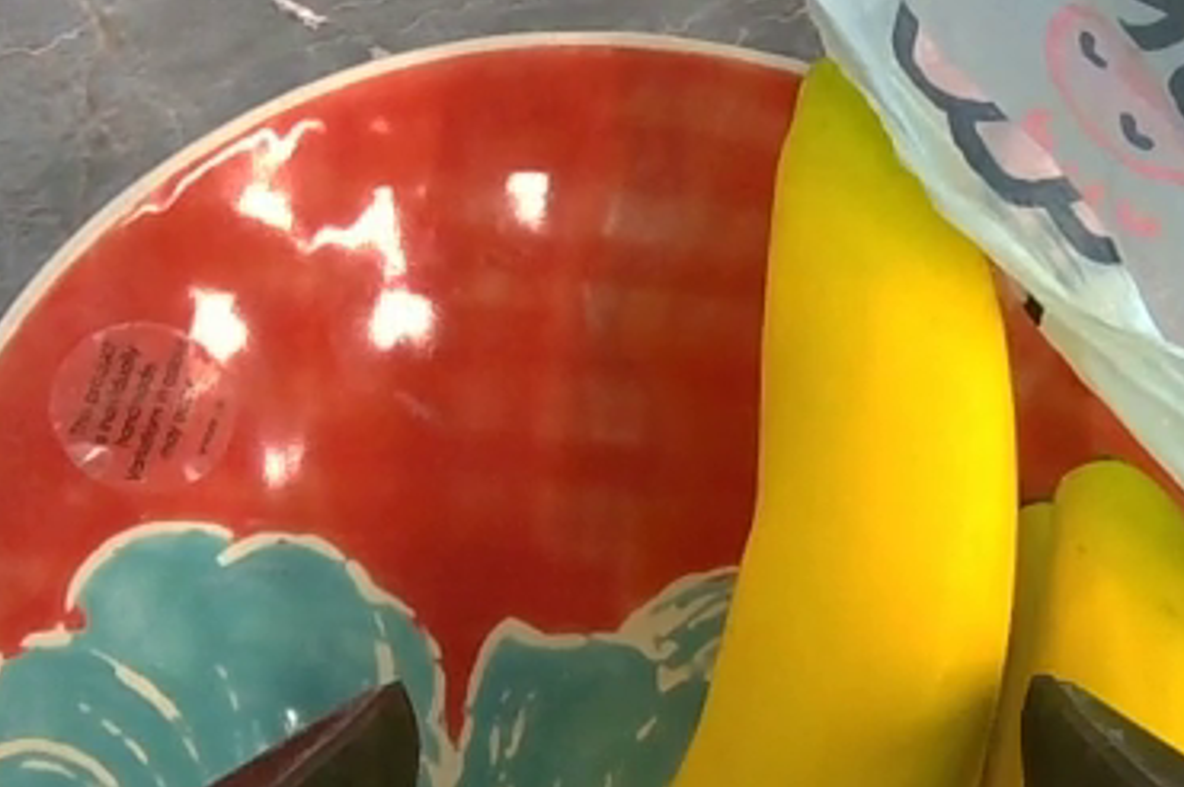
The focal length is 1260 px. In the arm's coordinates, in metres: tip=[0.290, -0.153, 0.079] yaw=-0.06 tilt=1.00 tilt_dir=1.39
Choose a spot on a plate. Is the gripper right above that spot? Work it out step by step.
Plate: at (331, 366)
Where the gripper would land: (717, 717)
Gap right in the image ≈ -0.051 m
Gap up in the image ≈ 0.053 m
Image right, in the arm's axes = (cos(yaw), sin(yaw)) = (cos(-0.06), sin(-0.06)) = (0.998, -0.060)
Image up, in the arm's axes = (-sin(yaw), cos(yaw)) = (0.060, 0.998)
Move = gap right × image right + gap up × image up = -0.051 × (0.998, -0.060) + 0.053 × (0.060, 0.998) = (-0.048, 0.056) m
Target = tip + move = (0.290, -0.153) + (-0.048, 0.056) = (0.242, -0.097) m
Length of the move = √((-0.048)² + 0.056²) = 0.074 m
Lined up (within 0.02 m)? 0.074 ≥ 0.02, so no
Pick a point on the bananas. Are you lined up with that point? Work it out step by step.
Bananas: at (859, 590)
Where the gripper would land: (717, 717)
Gap right in the image ≈ 0.015 m
Gap up in the image ≈ 0.014 m
Image right, in the arm's axes = (cos(yaw), sin(yaw)) = (cos(-0.06), sin(-0.06)) = (0.998, -0.060)
Image up, in the arm's axes = (-sin(yaw), cos(yaw)) = (0.060, 0.998)
Move = gap right × image right + gap up × image up = 0.015 × (0.998, -0.060) + 0.014 × (0.060, 0.998) = (0.016, 0.013) m
Target = tip + move = (0.290, -0.153) + (0.016, 0.013) = (0.306, -0.140) m
Length of the move = √(0.016² + 0.013²) = 0.021 m
Lined up (within 0.02 m)? 0.021 ≥ 0.02, so no
